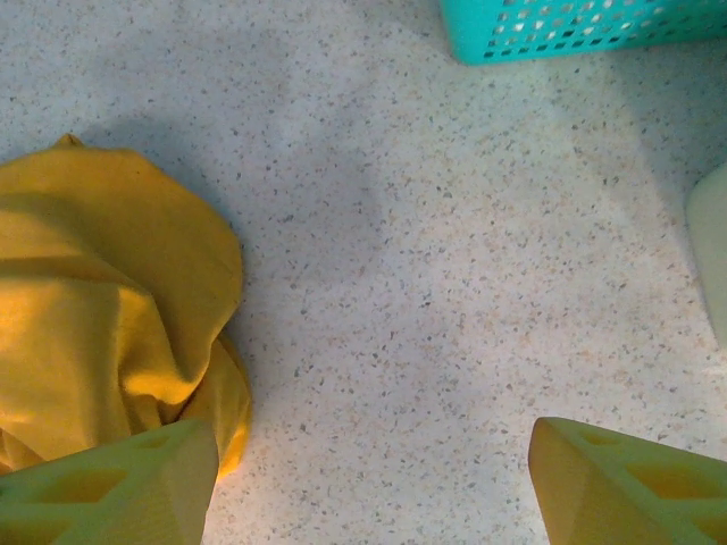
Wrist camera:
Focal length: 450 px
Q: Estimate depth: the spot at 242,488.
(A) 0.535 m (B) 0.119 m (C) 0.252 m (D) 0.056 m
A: C
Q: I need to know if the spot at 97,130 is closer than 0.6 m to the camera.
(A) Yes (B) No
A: A
